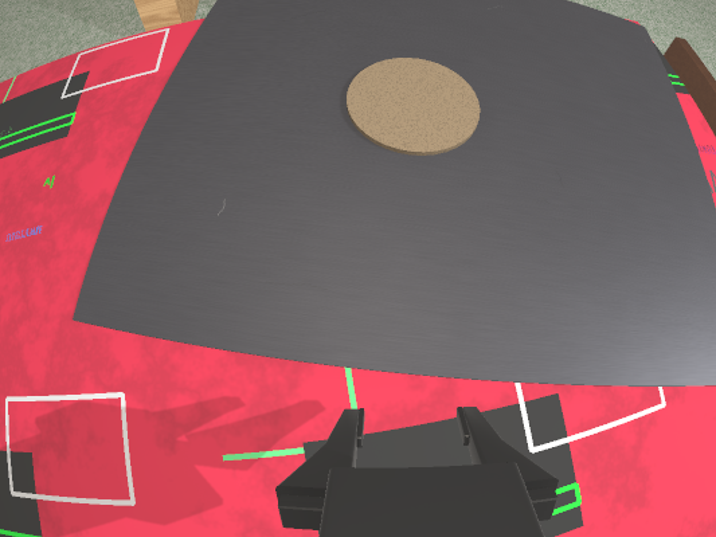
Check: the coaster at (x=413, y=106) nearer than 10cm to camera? no
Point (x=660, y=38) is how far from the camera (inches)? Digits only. 60.7
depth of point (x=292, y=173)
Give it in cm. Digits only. 27.2
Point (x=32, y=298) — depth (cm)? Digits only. 23.9
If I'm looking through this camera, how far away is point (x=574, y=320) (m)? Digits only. 0.236
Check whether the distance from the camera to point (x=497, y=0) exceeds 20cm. yes
